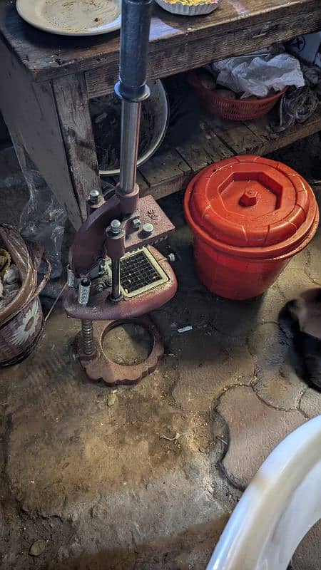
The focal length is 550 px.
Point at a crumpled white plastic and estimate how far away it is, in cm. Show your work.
Pixel: (258, 73)
Opposite edges: (213, 73), (301, 71)
Size in pixels = sqrt((301 - 213)**2 + (73 - 71)**2) = 88 px
Physical size ~ 29.4 cm
Distance = focal length * physical size / size in pixels = 550 * 29.4 / 88 = 183.8 cm
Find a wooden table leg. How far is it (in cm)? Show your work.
Pixel: (77, 135)
Opposite edges: (68, 76), (84, 217)
Size in pixels = sqrt((84 - 68)**2 + (217 - 76)**2) = 142 px
Physical size ~ 37.1 cm
Distance = focal length * physical size / size in pixels = 550 * 37.1 / 142 = 143.7 cm
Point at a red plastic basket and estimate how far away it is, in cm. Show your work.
Pixel: (232, 104)
Opposite edges: (189, 82), (270, 110)
Size in pixels = sqrt((270 - 189)**2 + (110 - 82)**2) = 86 px
Physical size ~ 29.4 cm
Distance = focal length * physical size / size in pixels = 550 * 29.4 / 86 = 188.0 cm
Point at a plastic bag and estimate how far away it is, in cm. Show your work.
Pixel: (43, 219)
Opposite edges: (31, 169), (57, 276)
Size in pixels = sqrt((57 - 31)**2 + (276 - 169)**2) = 110 px
Physical size ~ 39.1 cm
Distance = focal length * physical size / size in pixels = 550 * 39.1 / 110 = 195.5 cm
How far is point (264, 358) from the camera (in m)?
1.794
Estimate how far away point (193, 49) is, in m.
1.429
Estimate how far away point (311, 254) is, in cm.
204.3
